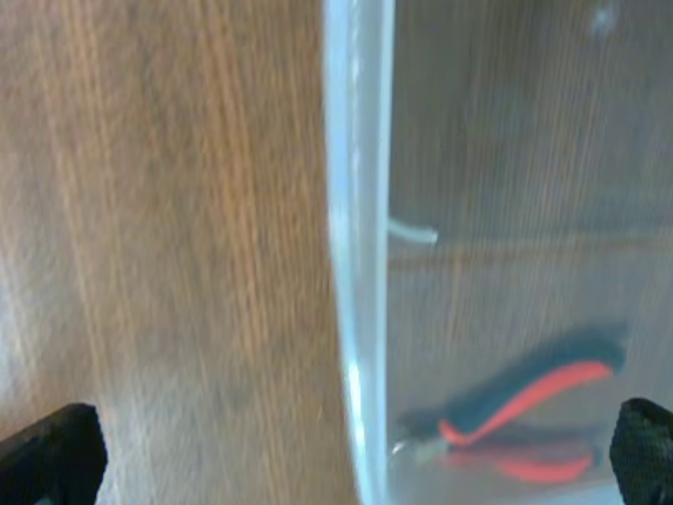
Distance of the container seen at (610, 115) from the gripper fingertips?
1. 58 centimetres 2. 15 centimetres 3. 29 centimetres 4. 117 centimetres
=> 2
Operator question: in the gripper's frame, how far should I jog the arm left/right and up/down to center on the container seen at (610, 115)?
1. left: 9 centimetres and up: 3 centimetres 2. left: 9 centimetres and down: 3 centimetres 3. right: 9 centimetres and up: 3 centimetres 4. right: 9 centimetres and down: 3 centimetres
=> 3
